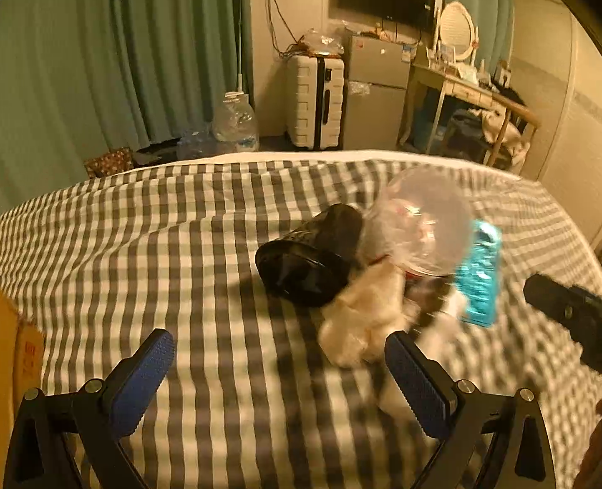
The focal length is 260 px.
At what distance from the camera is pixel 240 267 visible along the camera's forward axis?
18.6cm

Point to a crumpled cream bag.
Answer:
[364,319]

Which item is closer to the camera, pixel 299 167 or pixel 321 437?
pixel 321 437

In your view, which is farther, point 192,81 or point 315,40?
point 192,81

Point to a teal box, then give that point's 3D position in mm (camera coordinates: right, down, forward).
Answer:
(478, 278), at (151, 26, 178)

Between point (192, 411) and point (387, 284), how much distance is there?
0.131 m

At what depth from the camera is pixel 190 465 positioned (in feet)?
0.312

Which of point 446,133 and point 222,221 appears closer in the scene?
point 222,221

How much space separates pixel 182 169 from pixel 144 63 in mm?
1722

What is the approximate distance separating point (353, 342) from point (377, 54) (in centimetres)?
153.5

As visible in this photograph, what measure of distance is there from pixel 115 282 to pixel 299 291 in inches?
5.67

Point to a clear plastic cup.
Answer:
[418, 223]

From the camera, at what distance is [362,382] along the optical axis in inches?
5.33

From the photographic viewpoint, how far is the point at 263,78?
1435 millimetres

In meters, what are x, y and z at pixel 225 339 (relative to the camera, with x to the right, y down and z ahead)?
(-0.048, 0.060, 0.150)

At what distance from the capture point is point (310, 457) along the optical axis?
10.5 cm

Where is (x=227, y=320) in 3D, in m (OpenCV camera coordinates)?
(-0.048, 0.050, 0.159)

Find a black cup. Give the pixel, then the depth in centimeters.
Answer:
(310, 261), 13.2 centimeters

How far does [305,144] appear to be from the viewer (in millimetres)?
1447

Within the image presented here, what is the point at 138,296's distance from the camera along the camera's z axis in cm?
16.0

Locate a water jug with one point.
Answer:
(235, 124)

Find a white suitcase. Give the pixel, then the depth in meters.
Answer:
[316,98], 1.242 meters

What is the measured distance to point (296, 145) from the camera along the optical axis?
1454mm
